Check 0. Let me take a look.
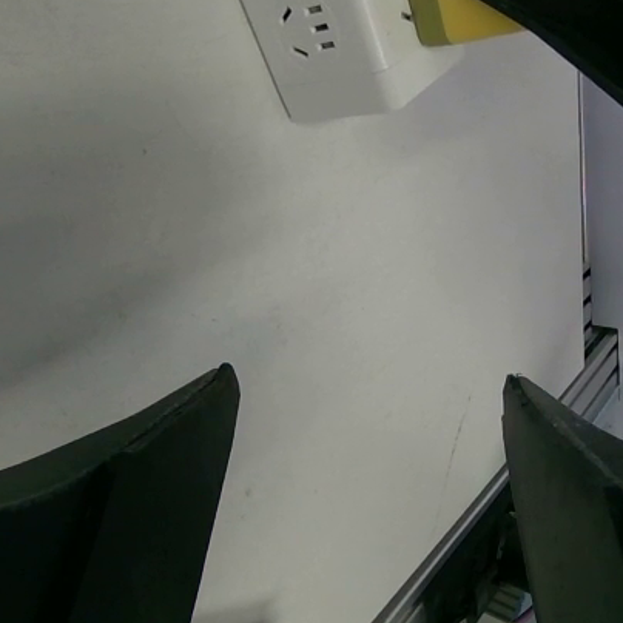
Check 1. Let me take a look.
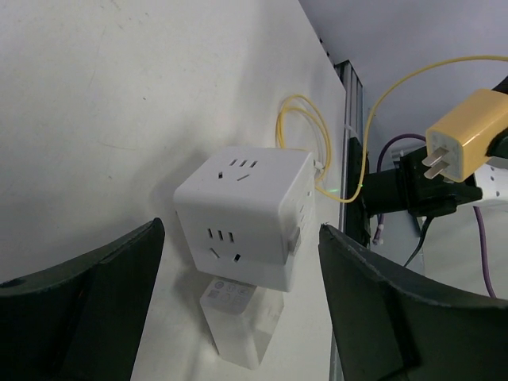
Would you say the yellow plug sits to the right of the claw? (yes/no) yes
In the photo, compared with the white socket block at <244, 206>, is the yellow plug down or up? up
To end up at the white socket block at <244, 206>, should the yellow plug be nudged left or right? left
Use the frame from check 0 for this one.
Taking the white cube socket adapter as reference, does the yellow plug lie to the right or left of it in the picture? right
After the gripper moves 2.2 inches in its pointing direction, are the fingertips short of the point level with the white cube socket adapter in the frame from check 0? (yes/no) yes
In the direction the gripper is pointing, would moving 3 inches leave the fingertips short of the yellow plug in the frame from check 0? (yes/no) yes
